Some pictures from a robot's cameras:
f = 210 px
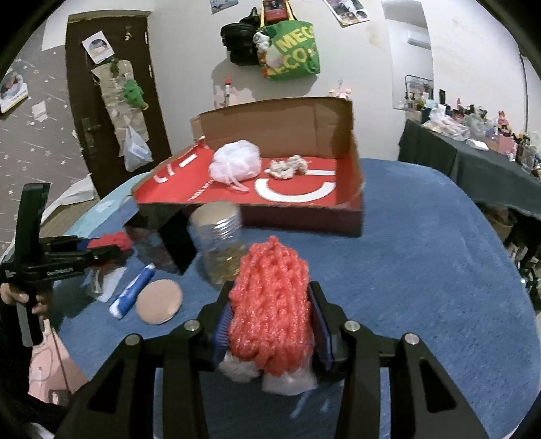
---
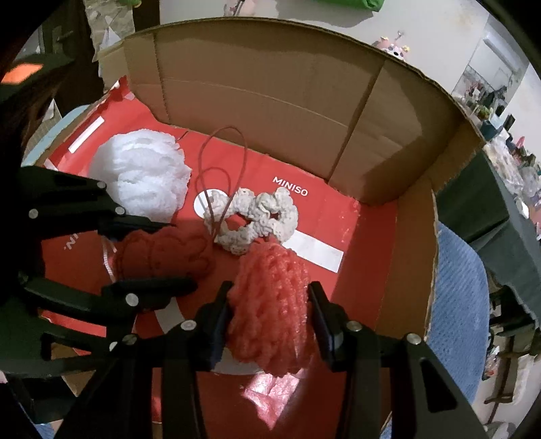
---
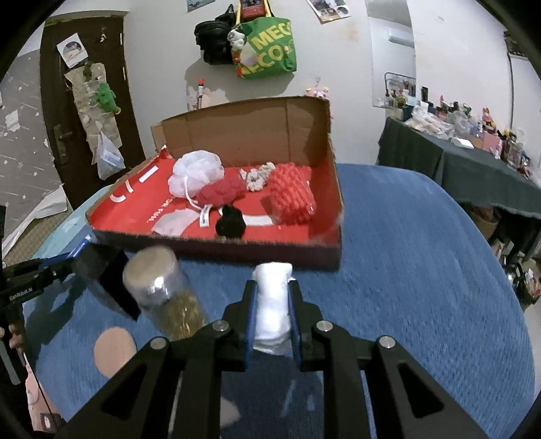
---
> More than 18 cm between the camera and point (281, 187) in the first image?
Yes
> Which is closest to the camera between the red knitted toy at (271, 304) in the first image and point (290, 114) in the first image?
The red knitted toy at (271, 304) in the first image
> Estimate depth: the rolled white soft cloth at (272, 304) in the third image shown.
10.6 cm
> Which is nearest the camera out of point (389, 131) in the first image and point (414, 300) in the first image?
Point (414, 300) in the first image
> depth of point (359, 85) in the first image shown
92.2 cm
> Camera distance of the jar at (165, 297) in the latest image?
11.2 cm
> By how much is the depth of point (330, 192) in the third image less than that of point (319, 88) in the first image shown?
79.9 cm
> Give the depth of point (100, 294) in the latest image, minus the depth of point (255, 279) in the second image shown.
4.5 cm
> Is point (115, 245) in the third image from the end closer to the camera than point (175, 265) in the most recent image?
No
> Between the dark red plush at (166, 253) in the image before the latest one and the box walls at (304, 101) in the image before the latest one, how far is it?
14.9 cm
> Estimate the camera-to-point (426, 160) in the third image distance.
58.8 cm
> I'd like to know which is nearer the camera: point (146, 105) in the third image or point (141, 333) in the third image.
Point (141, 333) in the third image
